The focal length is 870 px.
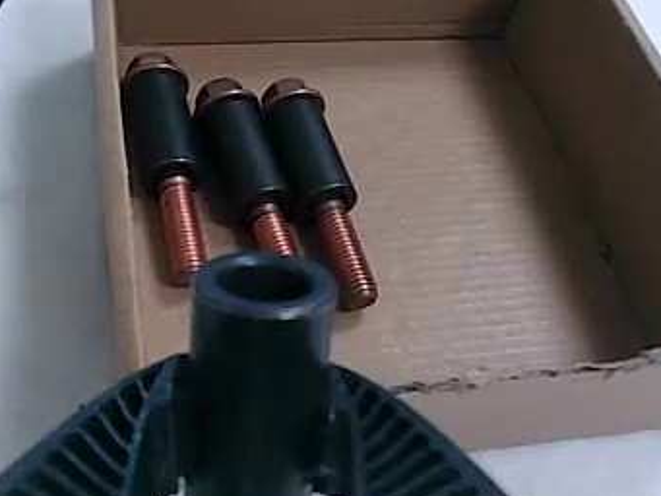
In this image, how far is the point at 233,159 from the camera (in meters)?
0.252

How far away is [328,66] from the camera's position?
0.295m

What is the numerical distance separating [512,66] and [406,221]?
0.280 feet

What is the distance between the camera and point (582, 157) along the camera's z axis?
281 millimetres

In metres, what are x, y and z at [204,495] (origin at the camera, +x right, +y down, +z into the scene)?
(-0.019, 0.036, 0.128)

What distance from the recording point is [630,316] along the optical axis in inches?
10.17

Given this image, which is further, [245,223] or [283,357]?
[245,223]

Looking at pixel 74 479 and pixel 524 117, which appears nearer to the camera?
pixel 74 479

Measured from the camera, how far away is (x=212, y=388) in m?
0.120

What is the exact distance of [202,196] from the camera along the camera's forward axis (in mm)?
257

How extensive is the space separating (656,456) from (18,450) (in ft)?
0.526

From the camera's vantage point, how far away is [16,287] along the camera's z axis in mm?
228

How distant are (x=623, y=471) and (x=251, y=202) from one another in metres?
0.121

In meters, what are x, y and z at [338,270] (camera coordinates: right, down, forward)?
(0.002, 0.006, 0.241)

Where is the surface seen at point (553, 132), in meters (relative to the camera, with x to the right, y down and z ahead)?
(0.074, -0.038, 0.295)

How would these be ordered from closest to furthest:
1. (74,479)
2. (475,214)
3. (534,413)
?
(74,479), (534,413), (475,214)

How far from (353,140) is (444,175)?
3.1 cm

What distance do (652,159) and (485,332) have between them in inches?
2.67

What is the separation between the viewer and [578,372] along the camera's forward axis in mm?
192

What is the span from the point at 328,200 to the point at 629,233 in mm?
89

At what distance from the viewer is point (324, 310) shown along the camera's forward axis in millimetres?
118

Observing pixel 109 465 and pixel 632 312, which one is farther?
pixel 632 312

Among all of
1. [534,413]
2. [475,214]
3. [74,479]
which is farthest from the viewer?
[475,214]
